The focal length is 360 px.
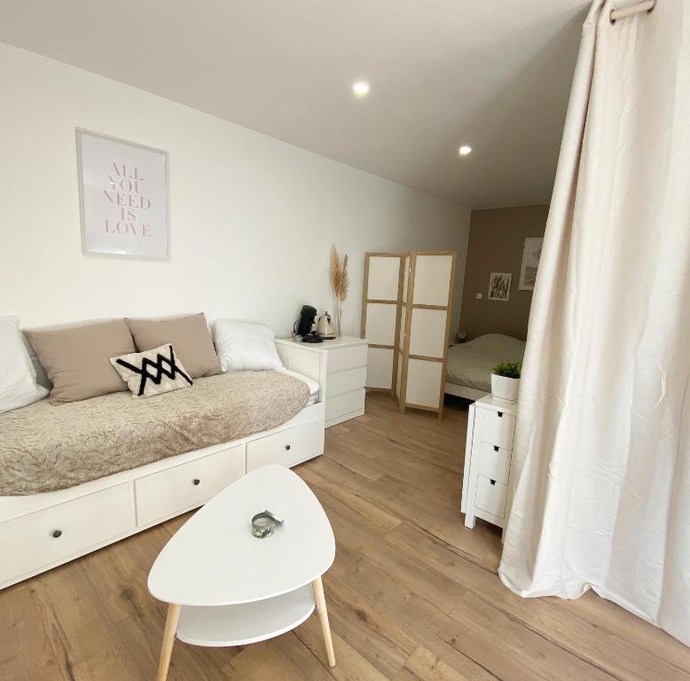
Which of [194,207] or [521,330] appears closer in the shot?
[194,207]

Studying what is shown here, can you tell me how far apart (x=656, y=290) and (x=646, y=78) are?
2.44ft

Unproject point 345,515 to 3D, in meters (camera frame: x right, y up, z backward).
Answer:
(0.00, -0.95, -1.97)

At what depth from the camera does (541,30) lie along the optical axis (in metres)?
1.57

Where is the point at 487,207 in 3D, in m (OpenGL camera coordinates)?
(1.97, 1.85, -5.02)

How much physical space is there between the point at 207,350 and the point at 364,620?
5.74ft

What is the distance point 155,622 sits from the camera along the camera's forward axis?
1323 millimetres

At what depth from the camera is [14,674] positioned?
44.4 inches

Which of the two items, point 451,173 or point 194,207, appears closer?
point 194,207

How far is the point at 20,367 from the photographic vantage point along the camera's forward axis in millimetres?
1797

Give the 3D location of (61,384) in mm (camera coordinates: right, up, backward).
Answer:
(-1448, -224, -1851)

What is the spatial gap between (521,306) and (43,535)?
5111mm

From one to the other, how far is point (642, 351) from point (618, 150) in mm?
749

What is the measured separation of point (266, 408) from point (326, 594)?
3.30 feet

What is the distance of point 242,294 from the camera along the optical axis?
2908 millimetres

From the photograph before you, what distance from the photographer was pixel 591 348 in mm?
1417

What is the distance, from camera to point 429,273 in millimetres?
3426

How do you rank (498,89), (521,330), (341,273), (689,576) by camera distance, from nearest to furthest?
1. (689,576)
2. (498,89)
3. (341,273)
4. (521,330)

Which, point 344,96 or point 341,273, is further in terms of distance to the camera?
point 341,273

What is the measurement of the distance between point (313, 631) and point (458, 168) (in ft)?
11.9

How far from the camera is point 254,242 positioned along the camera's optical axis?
2.92 metres

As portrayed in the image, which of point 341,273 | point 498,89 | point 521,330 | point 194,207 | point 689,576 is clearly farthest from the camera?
point 521,330

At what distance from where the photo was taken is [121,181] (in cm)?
220
